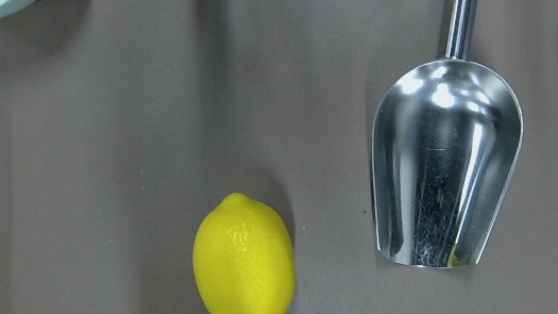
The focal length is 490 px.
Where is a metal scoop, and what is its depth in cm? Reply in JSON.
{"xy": [447, 121], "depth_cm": 32.5}
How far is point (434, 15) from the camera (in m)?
0.362
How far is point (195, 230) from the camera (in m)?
0.356
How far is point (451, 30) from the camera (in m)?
0.321
